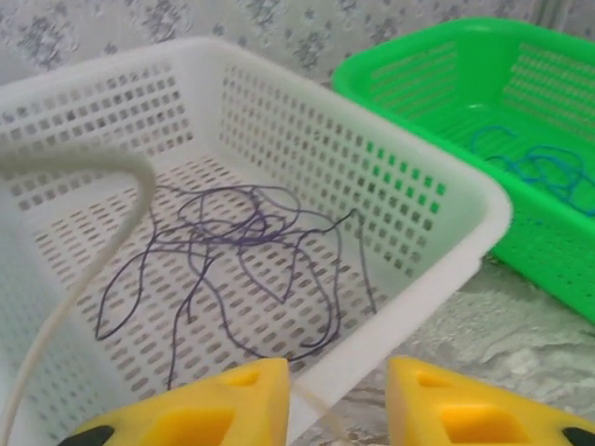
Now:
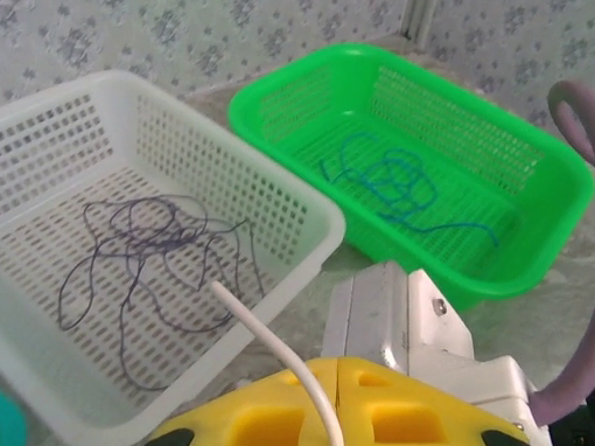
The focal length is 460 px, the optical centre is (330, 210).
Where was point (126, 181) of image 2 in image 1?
[204, 170]
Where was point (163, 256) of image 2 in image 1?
[240, 256]
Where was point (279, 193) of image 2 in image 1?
[403, 168]
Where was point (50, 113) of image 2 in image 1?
[123, 79]
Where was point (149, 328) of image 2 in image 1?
[212, 349]
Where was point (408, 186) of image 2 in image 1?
[568, 188]
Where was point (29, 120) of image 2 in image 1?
[99, 85]
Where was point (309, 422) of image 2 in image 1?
on the gripper
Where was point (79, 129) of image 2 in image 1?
[156, 103]
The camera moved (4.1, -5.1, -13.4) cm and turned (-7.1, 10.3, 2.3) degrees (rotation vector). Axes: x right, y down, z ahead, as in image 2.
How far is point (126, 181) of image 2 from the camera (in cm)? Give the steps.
Match in image 1: (204, 170)
Lens distortion: small
Corrected for the turn = (204, 170) rotated by (7.1, -10.3, -2.3) degrees = (103, 114)
Shift in y = 114 - 181 = -67 px
Pixels from centre = 114 - 210 = -96 px
Depth = (focal length * move down - pixels from centre * move ahead) / shift = (460 * (-5.1) - (-96) * (-13.4)) / (-67) = (-2346 - 1286.4) / (-67) = -3632.4 / (-67) = 54.2 cm
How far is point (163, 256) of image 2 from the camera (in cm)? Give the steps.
Match in image 1: (240, 256)
Lens distortion: small
Corrected for the turn = (240, 256) rotated by (7.1, -10.3, -2.3) degrees = (152, 205)
Shift in y = 205 - 256 = -51 px
Pixels from centre = 205 - 210 = -5 px
Depth = (focal length * move down - pixels from centre * move ahead) / shift = (460 * (-5.1) - (-5) * (-13.4)) / (-51) = (-2346 - 67) / (-51) = -2413 / (-51) = 47.3 cm
